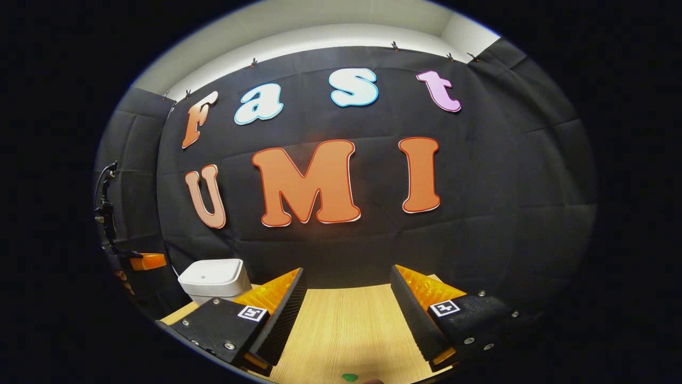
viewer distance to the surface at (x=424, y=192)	557mm
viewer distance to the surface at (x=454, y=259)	604mm
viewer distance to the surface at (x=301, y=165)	561mm
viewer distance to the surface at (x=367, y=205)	575mm
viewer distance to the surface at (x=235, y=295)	311mm
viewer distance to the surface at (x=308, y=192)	571mm
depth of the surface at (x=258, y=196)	588mm
